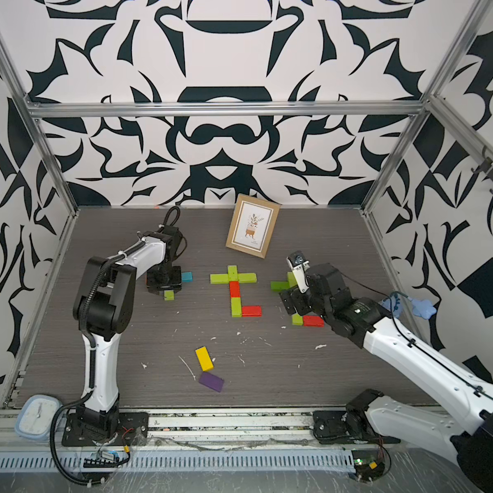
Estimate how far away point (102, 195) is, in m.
1.228
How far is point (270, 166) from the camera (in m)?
1.137
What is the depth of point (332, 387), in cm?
82.6
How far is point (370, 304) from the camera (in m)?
0.578
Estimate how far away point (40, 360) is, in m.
0.872
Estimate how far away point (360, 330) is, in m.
0.546
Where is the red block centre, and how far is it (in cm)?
(234, 288), 99.8 cm
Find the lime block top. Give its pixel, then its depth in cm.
(215, 279), 101.1 cm
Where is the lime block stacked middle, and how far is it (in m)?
(233, 274), 1.025 m
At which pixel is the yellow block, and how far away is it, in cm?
(203, 357), 85.9 cm
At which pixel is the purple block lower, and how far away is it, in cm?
(209, 379), 83.6 cm
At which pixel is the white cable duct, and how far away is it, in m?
(41, 462), 0.718 m
